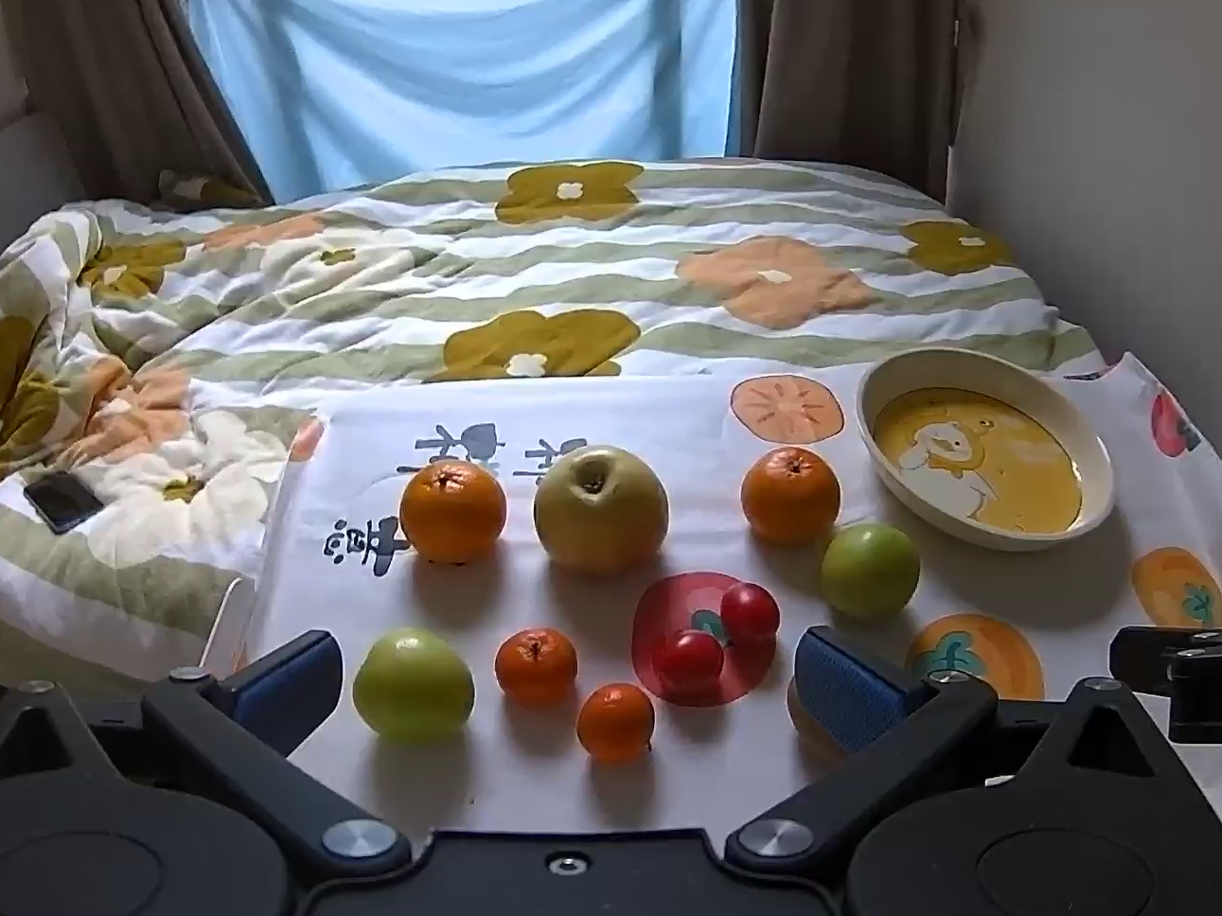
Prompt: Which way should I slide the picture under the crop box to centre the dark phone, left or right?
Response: Right.

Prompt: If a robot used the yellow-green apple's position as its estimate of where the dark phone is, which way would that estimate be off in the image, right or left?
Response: Right.

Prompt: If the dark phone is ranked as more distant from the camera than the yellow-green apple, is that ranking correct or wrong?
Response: Correct.

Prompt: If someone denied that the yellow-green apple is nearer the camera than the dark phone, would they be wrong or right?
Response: Wrong.

